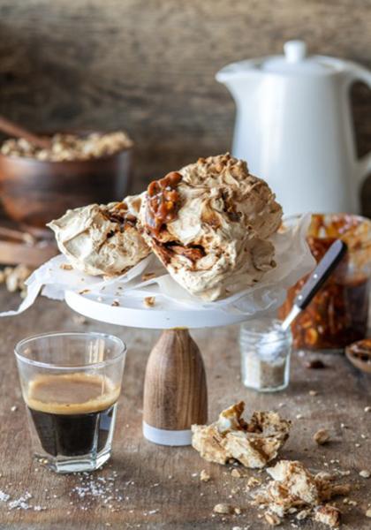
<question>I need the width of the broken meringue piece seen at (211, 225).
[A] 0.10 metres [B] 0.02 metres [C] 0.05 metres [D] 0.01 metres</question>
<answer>[A]</answer>
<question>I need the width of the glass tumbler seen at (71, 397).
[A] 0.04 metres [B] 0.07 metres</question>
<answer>[B]</answer>
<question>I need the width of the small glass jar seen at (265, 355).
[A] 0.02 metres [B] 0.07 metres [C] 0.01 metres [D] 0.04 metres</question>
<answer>[D]</answer>
